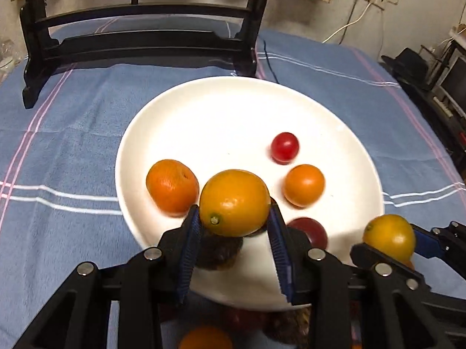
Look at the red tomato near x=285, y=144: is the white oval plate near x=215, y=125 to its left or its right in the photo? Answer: left
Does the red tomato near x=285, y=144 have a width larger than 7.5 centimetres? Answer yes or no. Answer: No.
